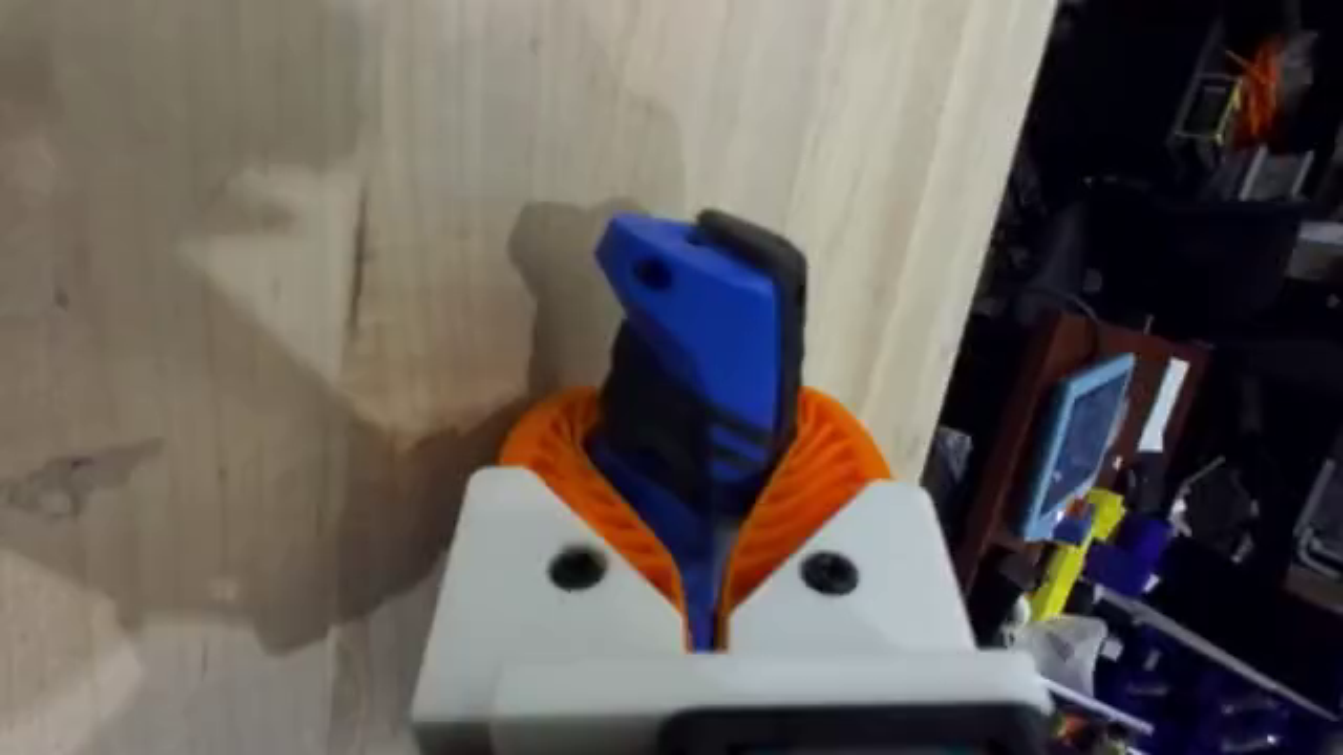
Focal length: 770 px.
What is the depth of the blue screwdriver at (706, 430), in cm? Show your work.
Physical size ≈ 4.3 cm
Opposite edges: (600, 425), (792, 435)
Apparent size = sqrt((792 - 600)^2 + (435 - 425)^2) = 192 px
Depth = focal length * physical size / apparent size = 770 * 4.3 / 192 = 17.2 cm
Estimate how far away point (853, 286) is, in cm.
29.4
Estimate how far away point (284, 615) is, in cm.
16.0
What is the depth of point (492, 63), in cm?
15.5
